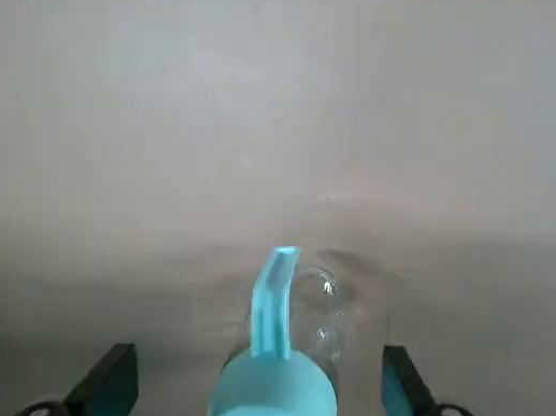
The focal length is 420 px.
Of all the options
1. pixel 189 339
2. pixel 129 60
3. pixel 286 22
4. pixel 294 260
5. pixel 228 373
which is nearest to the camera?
pixel 228 373

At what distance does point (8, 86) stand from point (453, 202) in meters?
0.412

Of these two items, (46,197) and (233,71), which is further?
(46,197)

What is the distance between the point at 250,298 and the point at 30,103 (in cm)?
27.0

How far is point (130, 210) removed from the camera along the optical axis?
38.7 centimetres

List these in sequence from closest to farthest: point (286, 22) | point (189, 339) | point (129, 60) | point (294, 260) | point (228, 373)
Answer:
1. point (228, 373)
2. point (294, 260)
3. point (286, 22)
4. point (129, 60)
5. point (189, 339)

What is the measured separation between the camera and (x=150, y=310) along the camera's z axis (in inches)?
15.69

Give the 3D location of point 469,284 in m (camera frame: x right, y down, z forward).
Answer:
(0.165, 0.066, 0.353)

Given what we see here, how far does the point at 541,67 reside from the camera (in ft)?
1.061

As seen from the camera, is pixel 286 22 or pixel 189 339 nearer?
pixel 286 22

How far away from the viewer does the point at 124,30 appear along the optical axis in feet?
1.200

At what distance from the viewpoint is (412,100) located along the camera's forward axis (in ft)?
1.117

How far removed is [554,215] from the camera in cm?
33.6

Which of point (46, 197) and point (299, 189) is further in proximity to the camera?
point (46, 197)

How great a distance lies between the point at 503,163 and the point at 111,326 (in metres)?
0.386

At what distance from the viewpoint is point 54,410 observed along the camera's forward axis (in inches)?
3.87

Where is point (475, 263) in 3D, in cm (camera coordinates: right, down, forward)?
(16.9, 4.8, 35.0)

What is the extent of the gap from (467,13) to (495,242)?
7.33 inches

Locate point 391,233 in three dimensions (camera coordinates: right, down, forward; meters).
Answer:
(0.098, 0.022, 0.357)

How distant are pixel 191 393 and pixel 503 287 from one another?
1.000 feet

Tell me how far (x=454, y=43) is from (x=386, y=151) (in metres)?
0.098

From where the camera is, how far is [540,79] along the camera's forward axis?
1.065 feet

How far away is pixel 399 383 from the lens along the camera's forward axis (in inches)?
4.48
